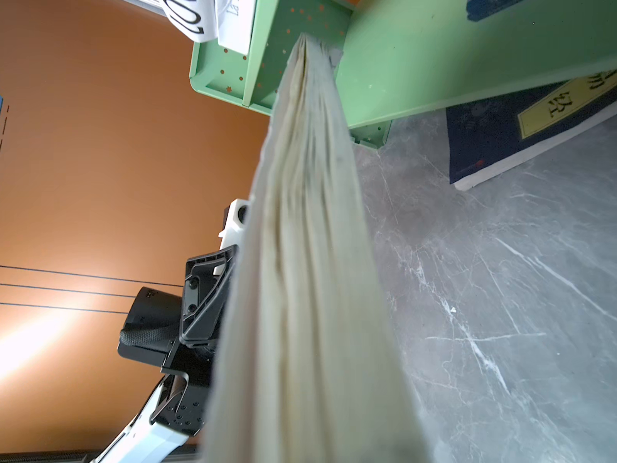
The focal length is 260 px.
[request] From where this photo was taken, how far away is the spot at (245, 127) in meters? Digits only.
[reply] 0.682
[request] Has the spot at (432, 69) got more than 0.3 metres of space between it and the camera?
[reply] No
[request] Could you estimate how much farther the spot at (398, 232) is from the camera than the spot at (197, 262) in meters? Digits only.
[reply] 0.213
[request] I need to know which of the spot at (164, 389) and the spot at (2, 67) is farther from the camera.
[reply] spot at (2, 67)
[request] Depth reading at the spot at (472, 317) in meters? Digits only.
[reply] 0.289
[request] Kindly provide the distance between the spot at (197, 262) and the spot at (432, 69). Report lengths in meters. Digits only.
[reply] 0.255
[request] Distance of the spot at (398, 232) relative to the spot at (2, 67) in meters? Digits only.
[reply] 0.858
